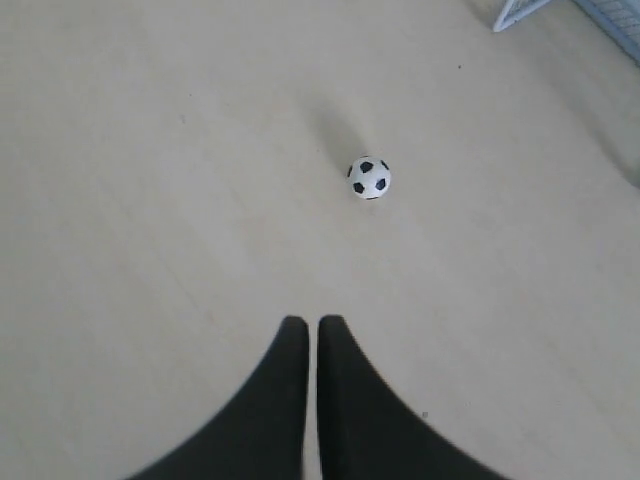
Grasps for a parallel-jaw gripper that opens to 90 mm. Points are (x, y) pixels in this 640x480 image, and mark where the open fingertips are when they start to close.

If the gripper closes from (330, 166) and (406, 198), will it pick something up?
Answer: Yes

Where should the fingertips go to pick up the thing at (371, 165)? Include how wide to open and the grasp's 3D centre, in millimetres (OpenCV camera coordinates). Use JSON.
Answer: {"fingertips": [[334, 177], [400, 190]], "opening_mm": 56, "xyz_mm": [42, -30, 416]}

